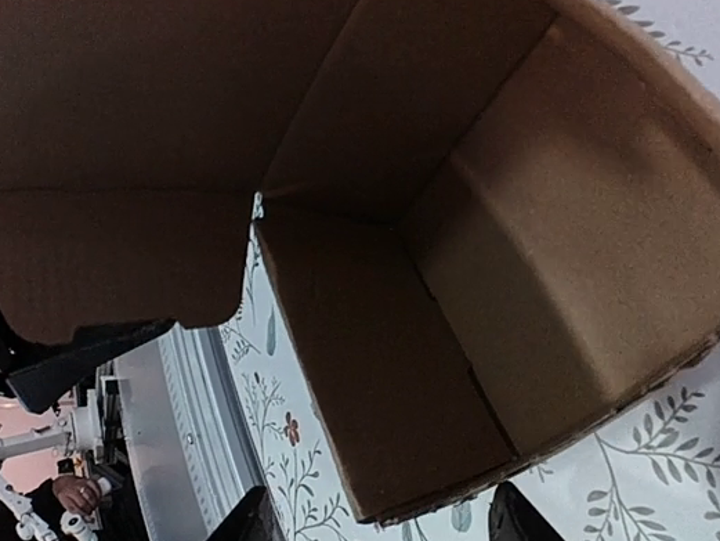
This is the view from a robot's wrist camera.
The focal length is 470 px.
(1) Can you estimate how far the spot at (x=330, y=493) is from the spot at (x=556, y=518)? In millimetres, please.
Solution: Somewhere around 130 mm.
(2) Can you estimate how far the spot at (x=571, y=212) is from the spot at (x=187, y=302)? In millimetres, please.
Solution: Somewhere around 114 mm.
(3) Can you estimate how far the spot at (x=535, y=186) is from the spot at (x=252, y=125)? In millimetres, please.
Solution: Somewhere around 84 mm.
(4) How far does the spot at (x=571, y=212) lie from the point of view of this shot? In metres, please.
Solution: Around 0.124 m.
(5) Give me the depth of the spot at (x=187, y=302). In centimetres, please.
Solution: Approximately 13.2 cm.
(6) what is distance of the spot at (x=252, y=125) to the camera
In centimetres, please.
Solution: I'd estimate 12.0 cm.
